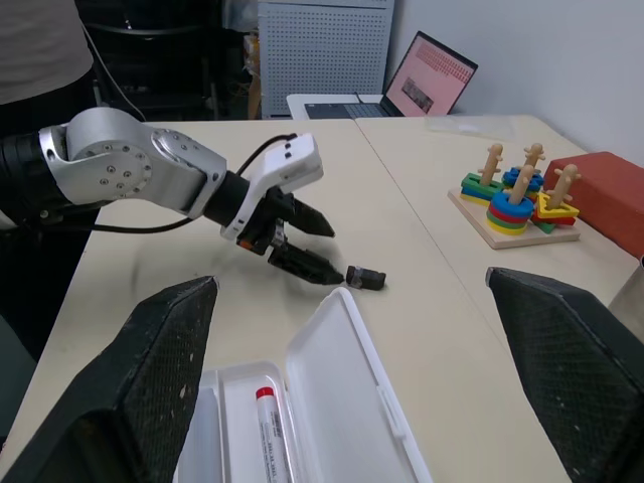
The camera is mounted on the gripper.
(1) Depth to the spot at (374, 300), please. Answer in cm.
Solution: 39.3 cm
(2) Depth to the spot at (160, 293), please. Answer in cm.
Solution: 8.5 cm
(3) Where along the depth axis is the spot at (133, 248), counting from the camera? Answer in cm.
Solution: 42.5 cm
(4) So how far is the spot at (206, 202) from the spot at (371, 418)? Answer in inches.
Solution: 8.4 in
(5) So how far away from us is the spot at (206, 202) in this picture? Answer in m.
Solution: 0.333 m
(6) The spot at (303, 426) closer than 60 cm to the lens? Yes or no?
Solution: yes
